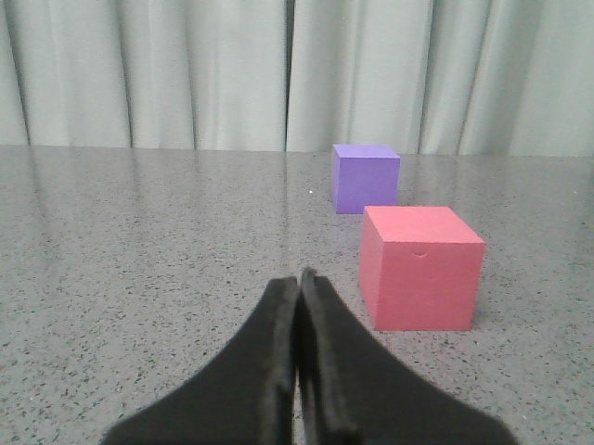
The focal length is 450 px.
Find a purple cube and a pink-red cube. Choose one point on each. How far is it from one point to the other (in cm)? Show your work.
Purple cube: at (364, 169), depth ≈ 45.1 cm
Pink-red cube: at (421, 254), depth ≈ 26.3 cm
Offset across the image ≈ 6.3 cm
Depth offset = 45.1 − 26.3 = 18.8 cm
Distance = √(offset across the image² + depth offset²) = √(6.3² + 18.8²) = 19.8 cm
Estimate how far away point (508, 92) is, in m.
0.709
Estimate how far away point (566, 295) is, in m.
0.324
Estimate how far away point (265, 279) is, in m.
0.337
